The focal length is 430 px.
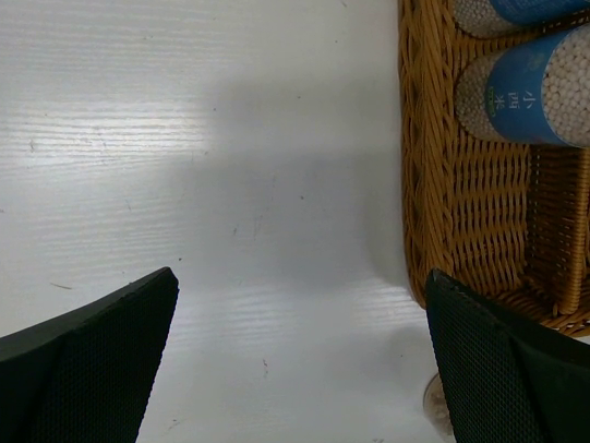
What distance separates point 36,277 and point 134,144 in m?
0.105

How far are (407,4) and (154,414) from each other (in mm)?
323

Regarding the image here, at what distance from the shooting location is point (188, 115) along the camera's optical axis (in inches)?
10.60

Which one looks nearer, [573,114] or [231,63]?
[573,114]

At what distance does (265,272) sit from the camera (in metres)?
0.299

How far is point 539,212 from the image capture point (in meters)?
0.305

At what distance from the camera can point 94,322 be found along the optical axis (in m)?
0.098

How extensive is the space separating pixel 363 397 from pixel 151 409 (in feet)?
0.522

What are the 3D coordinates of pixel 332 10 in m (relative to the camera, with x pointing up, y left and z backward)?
(0.133, -0.024, -0.270)

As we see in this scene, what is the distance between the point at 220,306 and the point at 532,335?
24.0 cm

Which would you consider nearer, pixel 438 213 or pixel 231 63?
pixel 438 213

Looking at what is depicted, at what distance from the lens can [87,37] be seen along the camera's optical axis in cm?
25.2

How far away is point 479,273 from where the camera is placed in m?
0.319

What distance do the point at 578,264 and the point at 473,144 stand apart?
0.105 metres

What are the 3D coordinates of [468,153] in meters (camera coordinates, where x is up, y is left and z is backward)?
(0.048, -0.123, -0.298)

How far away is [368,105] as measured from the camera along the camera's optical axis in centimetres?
28.6

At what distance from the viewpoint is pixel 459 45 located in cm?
28.4

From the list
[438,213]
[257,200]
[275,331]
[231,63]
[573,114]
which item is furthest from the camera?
[275,331]

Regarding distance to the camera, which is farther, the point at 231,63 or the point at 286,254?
the point at 286,254

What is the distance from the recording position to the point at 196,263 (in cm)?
29.0

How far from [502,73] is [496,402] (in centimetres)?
20.5

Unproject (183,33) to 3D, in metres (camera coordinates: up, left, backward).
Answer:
(0.112, 0.066, -0.259)

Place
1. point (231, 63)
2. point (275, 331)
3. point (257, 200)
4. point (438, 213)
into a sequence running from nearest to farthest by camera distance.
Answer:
point (438, 213)
point (231, 63)
point (257, 200)
point (275, 331)
